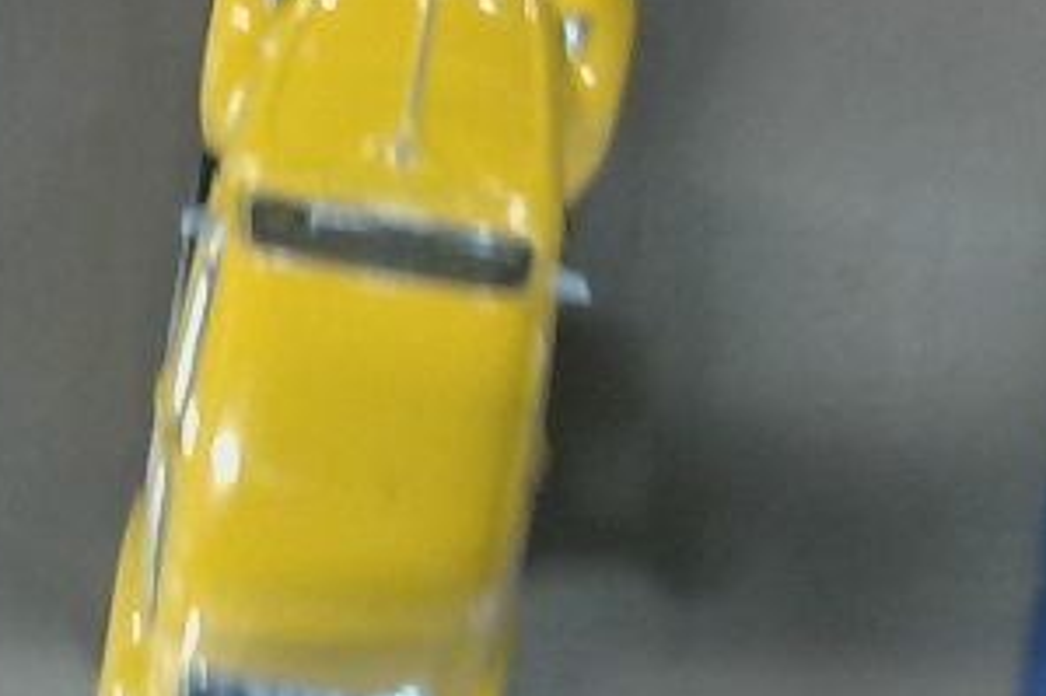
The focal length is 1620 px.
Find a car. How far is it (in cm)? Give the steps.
Pixel: (418, 33)
Edges: (173, 314), (546, 376)
Span in pixels = √((546 − 173)² + (376 − 314)²) = 378 px
Real span ≈ 4.5 cm
Depth = focal length × real span ÷ span in pixels = 1620 × 4.5 ÷ 378 = 19.3 cm
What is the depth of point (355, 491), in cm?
18.7
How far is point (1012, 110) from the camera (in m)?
0.218
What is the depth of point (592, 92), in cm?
19.4
